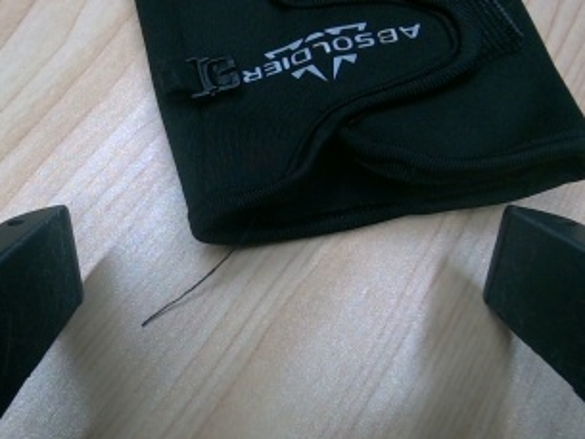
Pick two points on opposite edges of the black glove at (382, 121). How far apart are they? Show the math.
True size ≈ 9.7 cm
Edges: (165, 121), (584, 121)
Apparent size = 584 − 165 = 419 px
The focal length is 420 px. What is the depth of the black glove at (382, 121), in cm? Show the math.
Distance from the camera = focal length × true size ÷ apparent size = 420 × 9.7 ÷ 419 = 9.7 cm
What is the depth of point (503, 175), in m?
0.095
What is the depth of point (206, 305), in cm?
9.5
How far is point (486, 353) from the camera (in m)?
0.092
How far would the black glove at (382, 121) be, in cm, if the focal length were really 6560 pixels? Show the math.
Distance from the camera = focal length × true size ÷ apparent size = 6560 × 9.7 ÷ 419 = 151.9 cm
